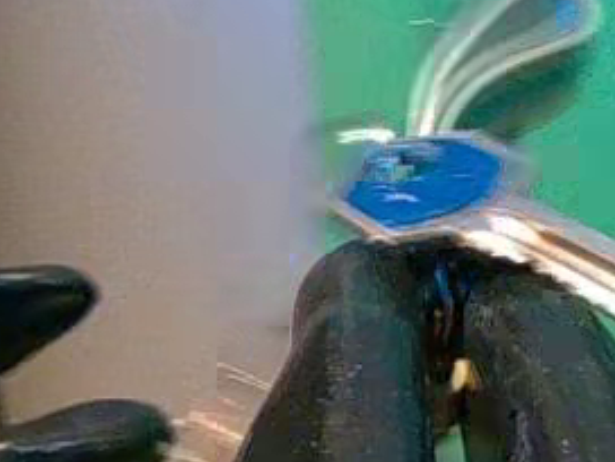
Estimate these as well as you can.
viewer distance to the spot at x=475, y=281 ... 0.09 meters
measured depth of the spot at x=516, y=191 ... 0.10 meters
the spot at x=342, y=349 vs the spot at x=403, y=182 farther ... The spot at x=403, y=182
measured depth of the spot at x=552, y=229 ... 0.09 meters
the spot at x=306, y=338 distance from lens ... 0.08 meters
